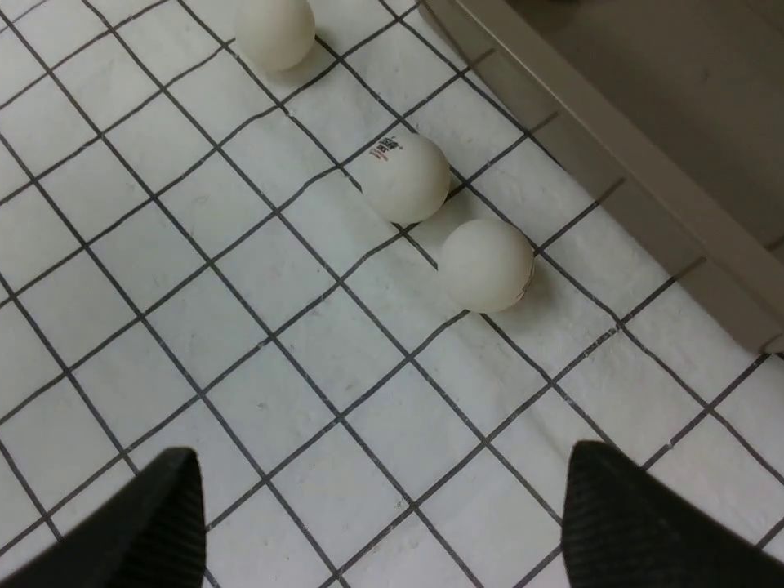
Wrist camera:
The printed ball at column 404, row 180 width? 3.8 cm.
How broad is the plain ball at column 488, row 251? 3.8 cm.
